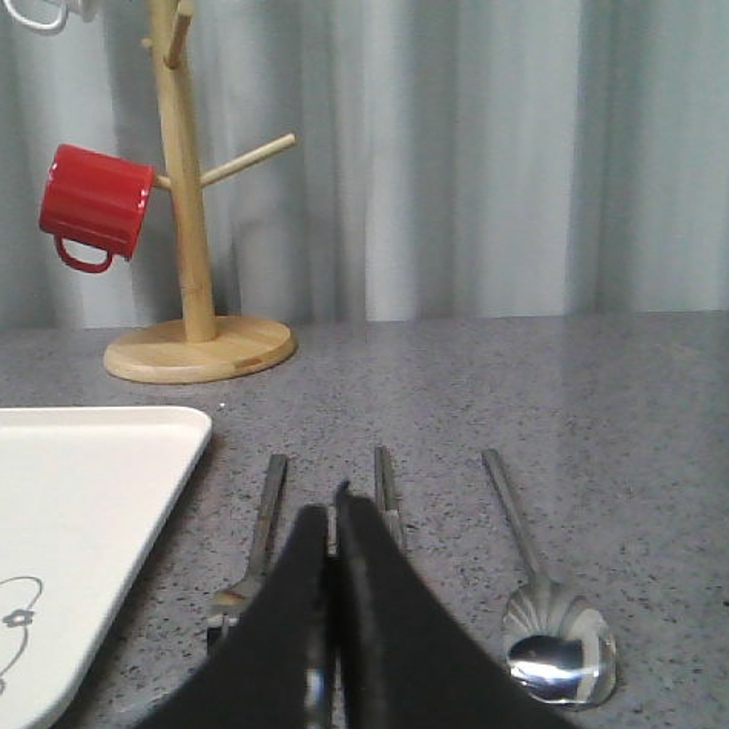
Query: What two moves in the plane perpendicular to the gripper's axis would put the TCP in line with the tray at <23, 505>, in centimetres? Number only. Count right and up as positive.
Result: [-15.3, -13.3]
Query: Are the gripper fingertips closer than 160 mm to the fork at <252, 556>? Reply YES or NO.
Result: NO
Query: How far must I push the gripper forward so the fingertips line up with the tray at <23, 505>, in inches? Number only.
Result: 8.9
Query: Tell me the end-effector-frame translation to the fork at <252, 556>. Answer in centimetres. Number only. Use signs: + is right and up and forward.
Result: [-3.4, -12.4, 17.2]
